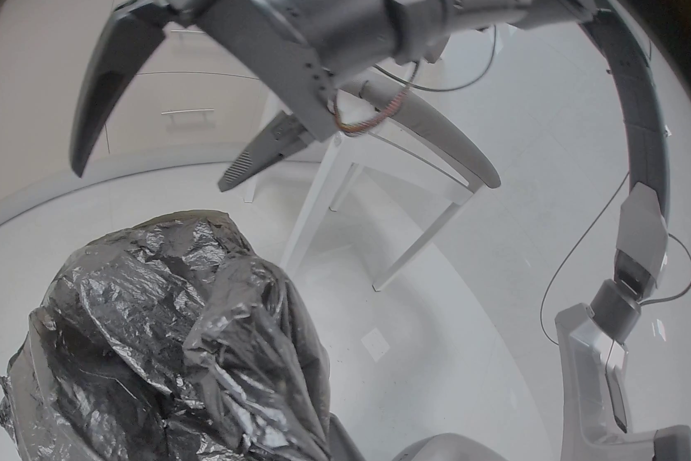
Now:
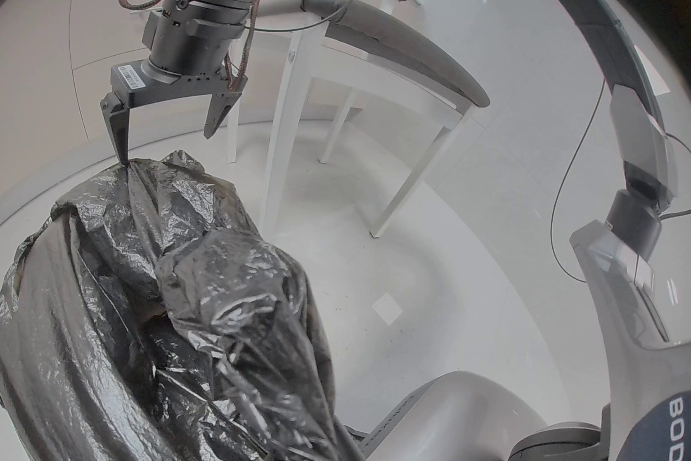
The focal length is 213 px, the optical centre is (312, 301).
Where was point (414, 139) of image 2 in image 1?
[419, 192]
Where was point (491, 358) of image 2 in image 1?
[476, 407]
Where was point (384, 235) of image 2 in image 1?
[385, 289]
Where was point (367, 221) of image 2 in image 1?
[371, 273]
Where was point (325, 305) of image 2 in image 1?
[328, 356]
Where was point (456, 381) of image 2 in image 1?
[444, 442]
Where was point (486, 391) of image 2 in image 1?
[468, 449]
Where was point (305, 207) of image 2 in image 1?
[315, 256]
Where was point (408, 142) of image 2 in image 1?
[413, 194]
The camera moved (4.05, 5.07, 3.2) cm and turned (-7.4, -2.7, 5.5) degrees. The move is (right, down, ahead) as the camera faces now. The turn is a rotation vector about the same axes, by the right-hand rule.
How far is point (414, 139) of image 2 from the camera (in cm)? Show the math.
Match in image 1: (419, 192)
Lens distortion: too large to triangulate
Depth ≈ 84.6 cm
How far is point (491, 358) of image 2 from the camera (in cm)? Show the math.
Match in image 1: (476, 407)
Lens distortion: too large to triangulate
Depth ≈ 58.0 cm
